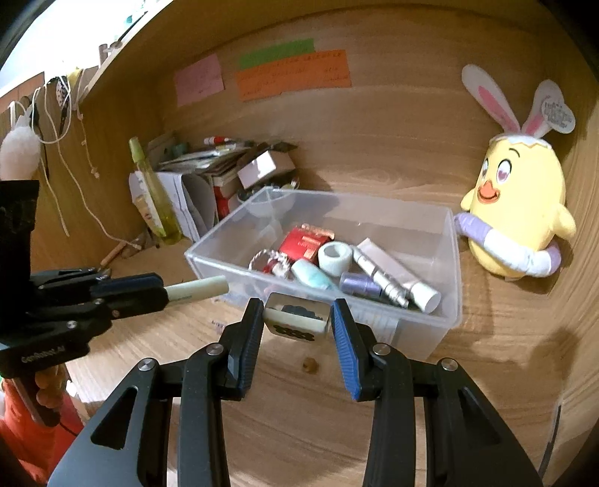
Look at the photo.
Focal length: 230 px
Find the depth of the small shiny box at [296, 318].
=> About 0.112 m
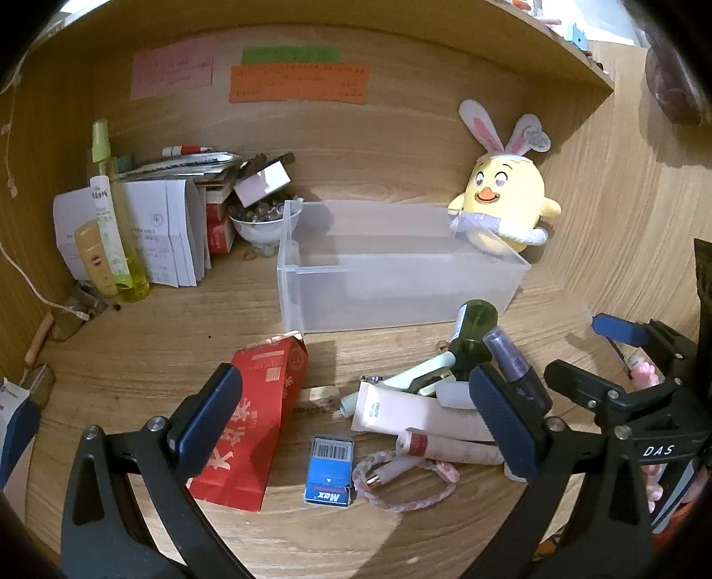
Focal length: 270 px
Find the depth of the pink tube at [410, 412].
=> About 0.164 m
